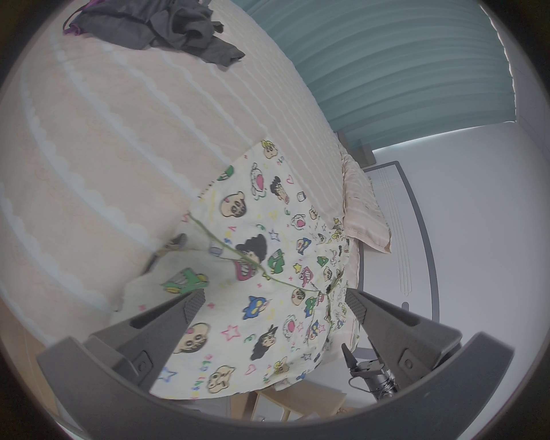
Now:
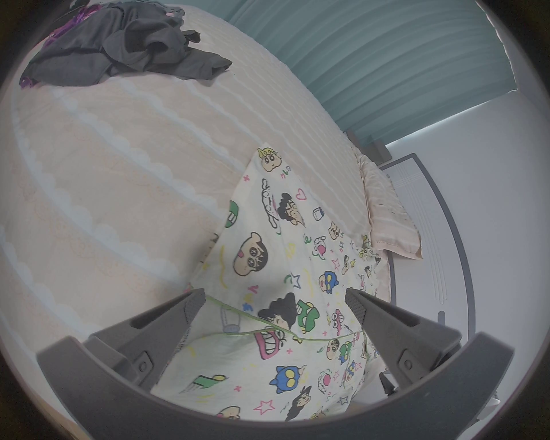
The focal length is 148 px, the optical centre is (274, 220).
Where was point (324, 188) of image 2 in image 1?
[304, 168]
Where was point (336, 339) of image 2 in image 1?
[302, 290]
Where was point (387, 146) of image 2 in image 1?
[373, 151]
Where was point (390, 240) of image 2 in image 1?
[361, 229]
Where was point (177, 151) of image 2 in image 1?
[200, 112]
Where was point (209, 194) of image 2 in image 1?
[218, 145]
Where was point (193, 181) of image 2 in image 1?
[208, 133]
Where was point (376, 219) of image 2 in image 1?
[349, 209]
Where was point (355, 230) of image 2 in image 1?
[328, 211]
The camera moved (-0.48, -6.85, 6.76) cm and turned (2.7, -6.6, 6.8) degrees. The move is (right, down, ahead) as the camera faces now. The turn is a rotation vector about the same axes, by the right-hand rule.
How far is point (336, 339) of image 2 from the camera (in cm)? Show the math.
Same point in image 1: (302, 290)
Lens distortion: too large to triangulate
Depth by eye ≈ 20.9 cm
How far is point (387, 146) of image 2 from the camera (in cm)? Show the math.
Same point in image 1: (373, 151)
Lens distortion: too large to triangulate
Depth by eye ≈ 121.9 cm
